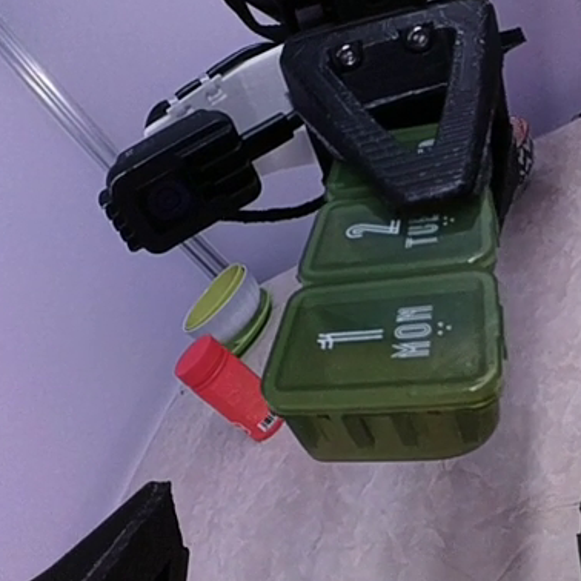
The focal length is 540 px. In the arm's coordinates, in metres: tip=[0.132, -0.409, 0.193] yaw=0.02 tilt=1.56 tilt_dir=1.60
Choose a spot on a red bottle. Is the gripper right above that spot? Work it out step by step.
Red bottle: at (209, 368)
Where the gripper would land: (380, 510)
Gap right in the picture ≈ -0.251 m
Gap up in the picture ≈ 0.299 m
Picture right, in the arm's axes = (cos(yaw), sin(yaw)) = (cos(0.02), sin(0.02)) = (1.000, 0.020)
Picture up, in the arm's axes = (-sin(yaw), cos(yaw)) = (-0.020, 1.000)
Move = gap right × picture right + gap up × picture up = -0.251 × (1.000, 0.020) + 0.299 × (-0.020, 1.000) = (-0.257, 0.294) m
Target = tip + move = (0.132, -0.409) + (-0.257, 0.294) = (-0.125, -0.115) m
Distance to move = √((-0.257)² + 0.294²) = 0.390 m
Lined up (within 0.02 m)? 0.390 ≥ 0.02, so no
